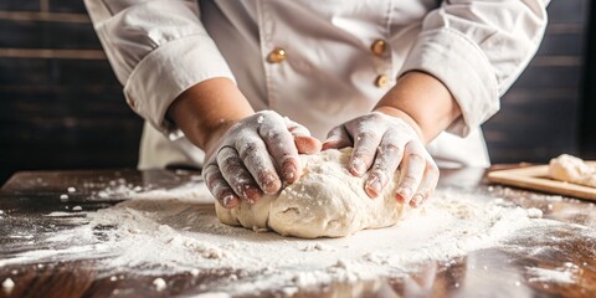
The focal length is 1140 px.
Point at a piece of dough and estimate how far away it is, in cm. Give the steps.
Position in the image: (319, 203)
Opposite edges: (217, 212), (406, 205)
Span in the image = √((406 - 217)² + (212 - 205)²) = 189 px
Actual span ≈ 18.5 cm
Distance = focal length × actual span / span in the image = 1140 × 18.5 / 189 = 111.6 cm
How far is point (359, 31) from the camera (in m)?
1.396
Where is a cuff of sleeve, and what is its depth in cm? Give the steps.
Position in the image: (171, 77)
Opposite edges: (134, 111), (214, 42)
Span in the image = √((214 - 134)² + (111 - 42)²) = 106 px
Actual span ≈ 12.2 cm
Distance = focal length × actual span / span in the image = 1140 × 12.2 / 106 = 131.2 cm
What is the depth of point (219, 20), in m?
1.438
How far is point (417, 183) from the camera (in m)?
1.142
